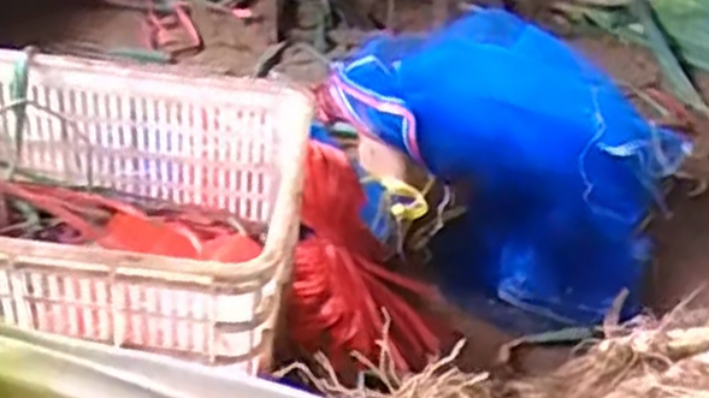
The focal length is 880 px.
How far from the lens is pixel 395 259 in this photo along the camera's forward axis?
1181 millimetres

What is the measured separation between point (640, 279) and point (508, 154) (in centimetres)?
23.3

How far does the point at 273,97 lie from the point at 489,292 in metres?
0.383

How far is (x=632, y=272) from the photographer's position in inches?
43.77

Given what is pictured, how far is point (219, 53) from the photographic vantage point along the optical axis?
161.1 cm

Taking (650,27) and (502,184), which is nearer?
(502,184)

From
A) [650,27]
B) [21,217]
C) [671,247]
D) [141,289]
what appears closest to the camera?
[141,289]

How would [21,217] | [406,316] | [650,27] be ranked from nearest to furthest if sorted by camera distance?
[21,217] → [406,316] → [650,27]

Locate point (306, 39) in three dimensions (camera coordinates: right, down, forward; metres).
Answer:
(-0.091, -0.302, 1.666)

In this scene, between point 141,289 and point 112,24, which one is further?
point 112,24

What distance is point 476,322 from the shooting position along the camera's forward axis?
109.1 cm

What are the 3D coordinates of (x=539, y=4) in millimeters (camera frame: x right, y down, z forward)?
(386, -406, 1830)

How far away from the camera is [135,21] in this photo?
5.752ft

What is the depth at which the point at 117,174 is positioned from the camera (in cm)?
102.3

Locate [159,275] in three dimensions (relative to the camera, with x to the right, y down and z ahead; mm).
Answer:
(-156, 62, 712)

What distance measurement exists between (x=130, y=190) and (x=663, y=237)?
75.8 centimetres

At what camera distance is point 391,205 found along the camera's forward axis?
114.8 centimetres

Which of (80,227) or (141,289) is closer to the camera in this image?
(141,289)

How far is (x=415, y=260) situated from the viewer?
3.905 ft

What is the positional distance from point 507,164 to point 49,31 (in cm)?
110.7

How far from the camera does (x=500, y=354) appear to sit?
105.5cm

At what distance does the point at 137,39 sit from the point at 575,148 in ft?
3.267

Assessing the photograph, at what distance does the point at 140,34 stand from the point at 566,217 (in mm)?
1039
